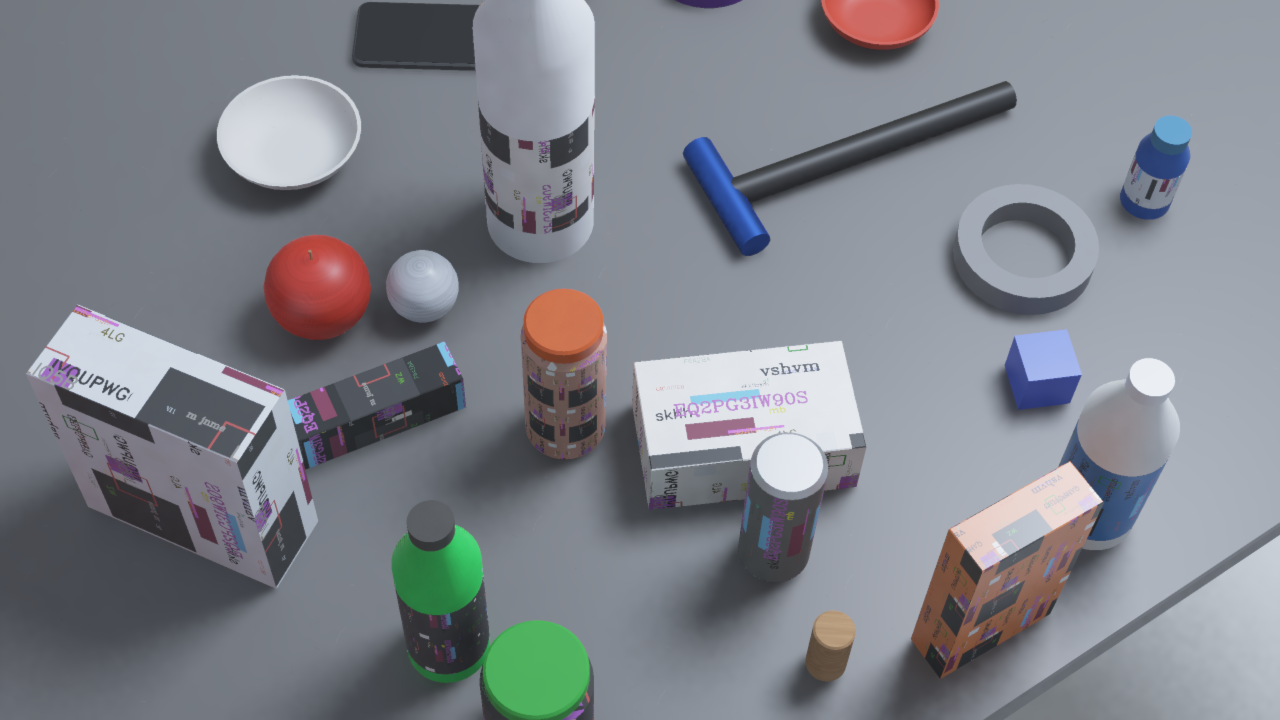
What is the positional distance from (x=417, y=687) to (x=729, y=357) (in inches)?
13.14

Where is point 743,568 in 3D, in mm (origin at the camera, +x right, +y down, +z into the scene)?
(76, 153, 1385)

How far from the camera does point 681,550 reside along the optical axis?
4.567ft

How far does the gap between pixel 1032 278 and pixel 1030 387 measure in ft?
0.36

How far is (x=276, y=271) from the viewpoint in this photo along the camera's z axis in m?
1.44

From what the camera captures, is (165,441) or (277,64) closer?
(165,441)

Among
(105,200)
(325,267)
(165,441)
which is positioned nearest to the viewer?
(165,441)

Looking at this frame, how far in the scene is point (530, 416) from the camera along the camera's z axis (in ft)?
4.59

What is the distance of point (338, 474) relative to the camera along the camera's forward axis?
55.91 inches

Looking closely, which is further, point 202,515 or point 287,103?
point 287,103

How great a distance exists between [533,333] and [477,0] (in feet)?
1.59

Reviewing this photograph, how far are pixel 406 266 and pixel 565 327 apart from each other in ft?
0.65

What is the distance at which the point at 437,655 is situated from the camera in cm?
129.2

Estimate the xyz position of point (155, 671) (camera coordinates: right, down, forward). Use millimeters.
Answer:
(-342, 220, 1331)

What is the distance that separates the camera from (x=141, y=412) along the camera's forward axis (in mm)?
1229

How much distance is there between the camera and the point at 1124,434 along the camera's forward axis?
1283 mm

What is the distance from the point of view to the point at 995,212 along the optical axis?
5.065 feet

